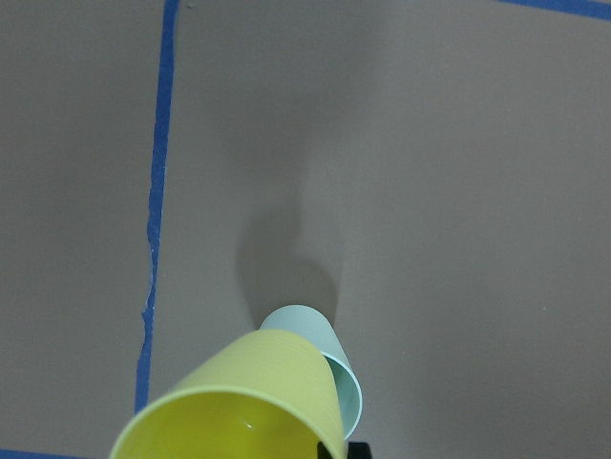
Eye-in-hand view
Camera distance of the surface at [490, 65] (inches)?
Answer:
11.8 in
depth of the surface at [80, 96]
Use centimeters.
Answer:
29.6 cm
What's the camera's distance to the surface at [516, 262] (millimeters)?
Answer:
336 mm
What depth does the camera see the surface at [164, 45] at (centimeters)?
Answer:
29.0 cm
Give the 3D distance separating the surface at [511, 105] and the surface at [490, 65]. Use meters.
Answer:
0.032 m
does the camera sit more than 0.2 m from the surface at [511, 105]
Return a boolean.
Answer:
true
